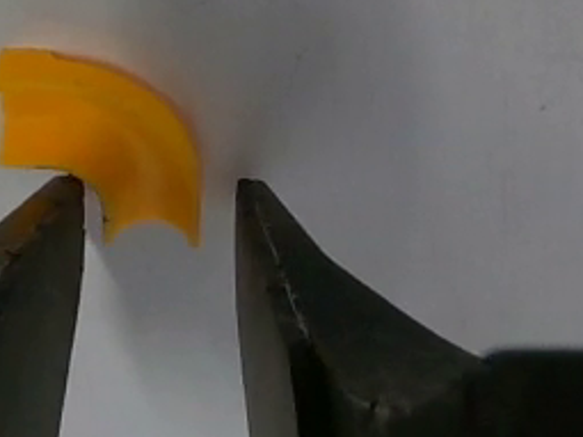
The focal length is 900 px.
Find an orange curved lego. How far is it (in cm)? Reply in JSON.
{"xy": [99, 138], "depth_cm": 14.1}
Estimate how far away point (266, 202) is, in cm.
12.8
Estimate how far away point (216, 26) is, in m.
0.133
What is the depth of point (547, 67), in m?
0.136
